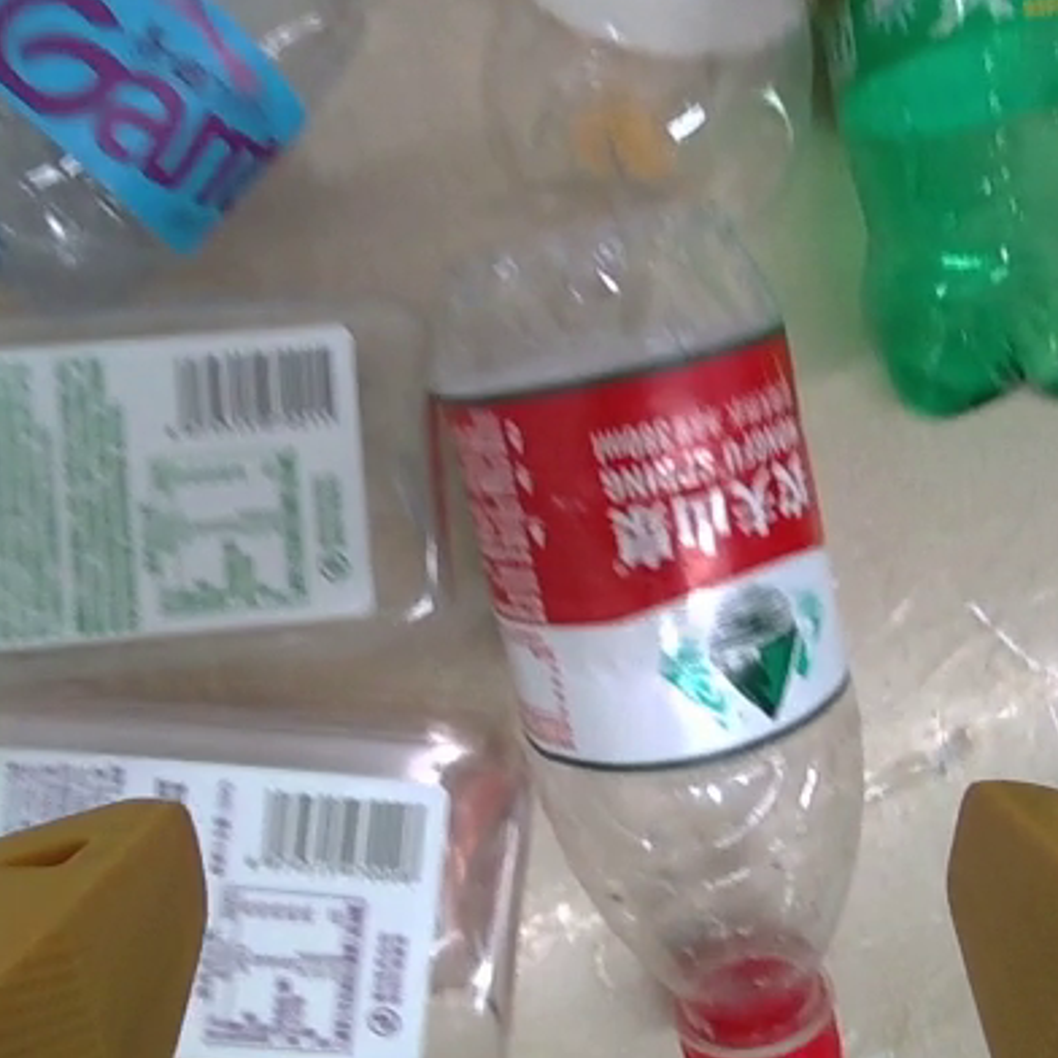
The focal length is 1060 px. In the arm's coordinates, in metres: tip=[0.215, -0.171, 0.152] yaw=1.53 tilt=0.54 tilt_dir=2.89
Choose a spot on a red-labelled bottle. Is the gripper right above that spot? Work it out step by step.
Red-labelled bottle: pixel (651, 595)
Where the gripper would land: (498, 680)
Error right in the picture ~ 0.022 m
Error up in the picture ~ 0.017 m
Picture right, in the arm's axes = (cos(yaw), sin(yaw)) = (cos(1.53), sin(1.53)) = (0.041, 0.999)
Picture up, in the arm's axes = (-sin(yaw), cos(yaw)) = (-0.999, 0.041)
Move = error right * picture right + error up * picture up = 0.022 * (0.041, 0.999) + 0.017 * (-0.999, 0.041) = (-0.016, 0.023) m
New position = tip + move = (0.215, -0.171) + (-0.016, 0.023) = (0.199, -0.148) m
Length of the move = sqrt((-0.016)**2 + 0.023**2) = 0.028 m
Lined up (within 0.02 m)? 0.028 >= 0.02, so no
